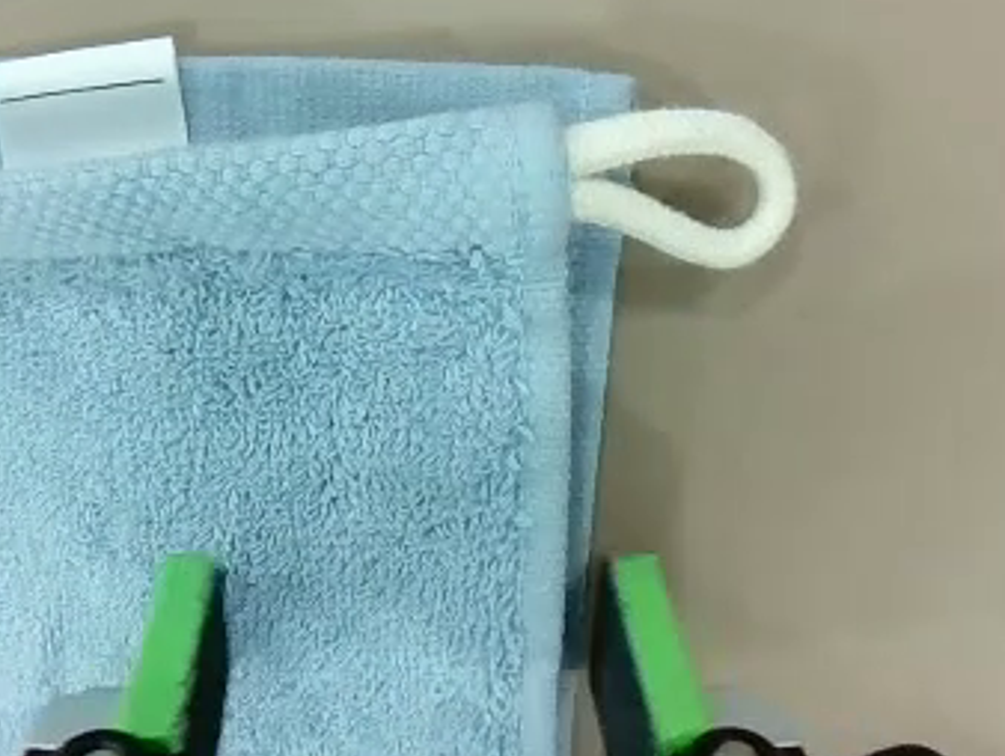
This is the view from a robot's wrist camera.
If a cloth were dragged sideways across the view toward the left, which would be the final one it met, the white strip seen at 622,141 or the white label seen at 99,102?
The white label
The arm nudges the white strip seen at 622,141 directly toward the white label seen at 99,102. In which image direction does the white strip seen at 622,141 move, left or right?
Left
